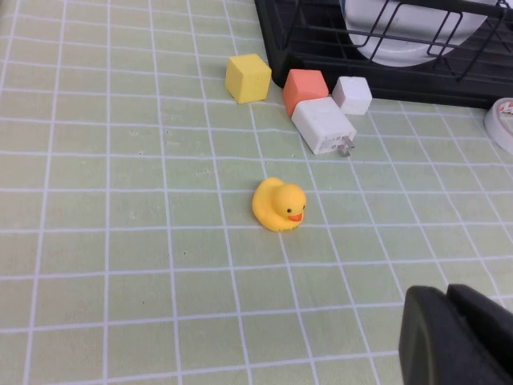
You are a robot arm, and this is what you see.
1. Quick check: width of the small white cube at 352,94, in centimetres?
about 4.3 cm
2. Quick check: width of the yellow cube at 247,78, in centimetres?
about 4.9 cm
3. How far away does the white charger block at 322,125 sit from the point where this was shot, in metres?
about 0.487 m
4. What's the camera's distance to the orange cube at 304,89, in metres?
about 0.507 m
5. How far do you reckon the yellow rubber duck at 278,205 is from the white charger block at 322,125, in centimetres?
about 12.5 cm
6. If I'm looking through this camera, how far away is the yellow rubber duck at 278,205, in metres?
about 0.404 m
